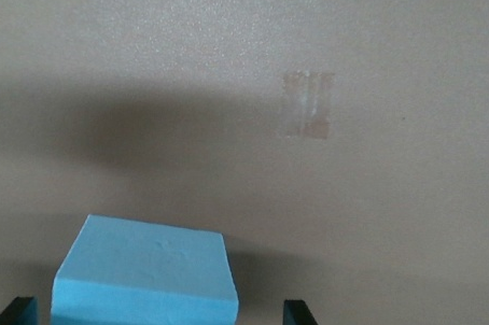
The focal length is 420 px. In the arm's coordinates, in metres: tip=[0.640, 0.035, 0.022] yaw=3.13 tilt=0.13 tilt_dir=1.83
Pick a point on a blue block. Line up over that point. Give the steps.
Blue block: at (145, 308)
Going straight down, the gripper lands at: (161, 307)
Offset right in the image ≈ -0.004 m
Offset up in the image ≈ 0.017 m
Image right, in the arm's axes = (cos(yaw), sin(yaw)) = (cos(3.13), sin(3.13)) = (-1.000, 0.012)
Image up, in the arm's axes = (-sin(yaw), cos(yaw)) = (-0.012, -1.000)
Move = offset right · image right + offset up · image up = -0.004 · (-1.000, 0.012) + 0.017 · (-0.012, -1.000) = (0.004, -0.017) m
New position = tip + move = (0.640, 0.035) + (0.004, -0.017) = (0.644, 0.018) m
Length of the move = √(0.004² + (-0.017)²) = 0.017 m
Lined up before moving (within 0.02 m)? 0.017 < 0.02, so yes
